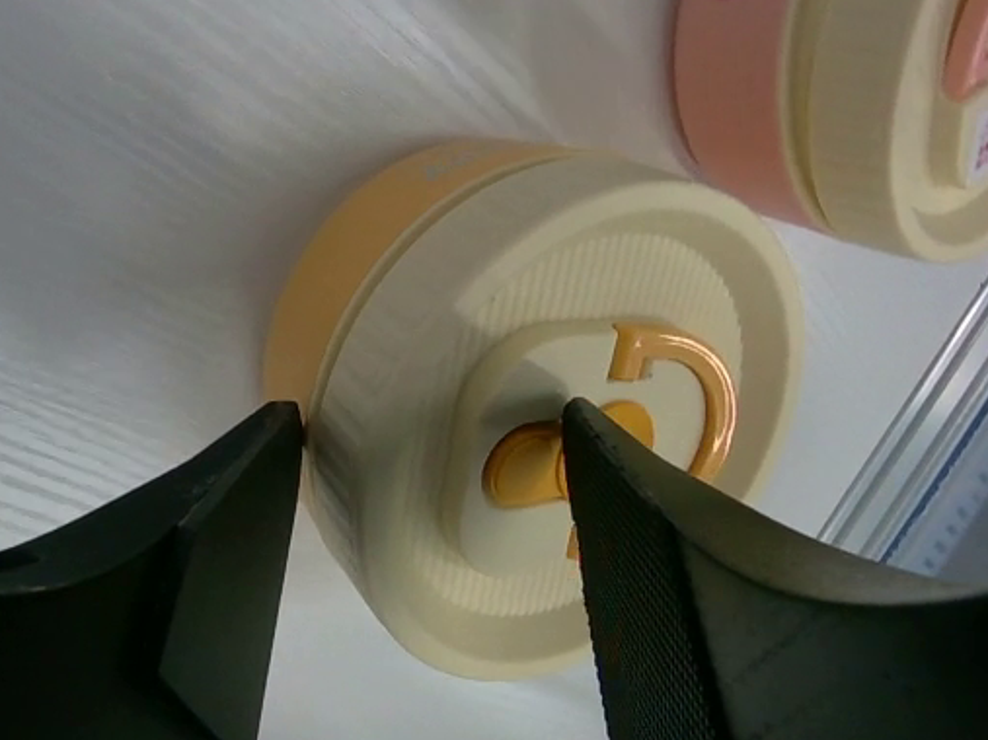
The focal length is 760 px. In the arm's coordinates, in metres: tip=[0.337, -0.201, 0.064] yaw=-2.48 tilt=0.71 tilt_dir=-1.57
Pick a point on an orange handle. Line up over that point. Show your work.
Orange handle: at (722, 398)
Spot straight below the gripper: (425, 420)
Error right in the image ≈ 0.065 m
Error up in the image ≈ -0.003 m
Image right, in the arm's axes = (cos(yaw), sin(yaw)) = (cos(-2.48), sin(-2.48)) = (-0.789, -0.614)
Image up, in the arm's axes = (-sin(yaw), cos(yaw)) = (0.614, -0.789)
Move = error right × image right + error up × image up = 0.065 × (-0.789, -0.614) + (-0.003) × (0.614, -0.789) = (-0.053, -0.038) m
New position = tip + move = (0.337, -0.201) + (-0.053, -0.038) = (0.284, -0.239) m
Length of the move = √((-0.053)² + (-0.038)²) = 0.065 m
Lined up before moving (within 0.02 m)? 0.065 ≥ 0.02, so no
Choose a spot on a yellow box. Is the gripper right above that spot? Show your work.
Yellow box: at (431, 324)
Spot straight below the gripper: (425, 420)
Error right in the image ≈ -0.008 m
Error up in the image ≈ 0.026 m
Image right, in the arm's axes = (cos(yaw), sin(yaw)) = (cos(-2.48), sin(-2.48)) = (-0.789, -0.614)
Image up, in the arm's axes = (-sin(yaw), cos(yaw)) = (0.614, -0.789)
Move = error right × image right + error up × image up = -0.008 × (-0.789, -0.614) + 0.026 × (0.614, -0.789) = (0.022, -0.016) m
New position = tip + move = (0.337, -0.201) + (0.022, -0.016) = (0.359, -0.217) m
Length of the move = √(0.022² + (-0.016)²) = 0.027 m
Lined up (within 0.02 m)? 0.027 ≥ 0.02, so no
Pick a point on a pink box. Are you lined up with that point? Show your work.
Pink box: at (801, 49)
Spot straight below the gripper: (425, 420)
Error right in the image ≈ 0.103 m
Error up in the image ≈ 0.068 m
Image right, in the arm's axes = (cos(yaw), sin(yaw)) = (cos(-2.48), sin(-2.48)) = (-0.789, -0.614)
Image up, in the arm's axes = (-sin(yaw), cos(yaw)) = (0.614, -0.789)
Move = error right × image right + error up × image up = 0.103 × (-0.789, -0.614) + 0.068 × (0.614, -0.789) = (-0.040, -0.117) m
New position = tip + move = (0.337, -0.201) + (-0.040, -0.117) = (0.297, -0.318) m
Length of the move = √((-0.040)² + (-0.117)²) = 0.124 m
Lined up (within 0.02 m)? 0.124 ≥ 0.02, so no
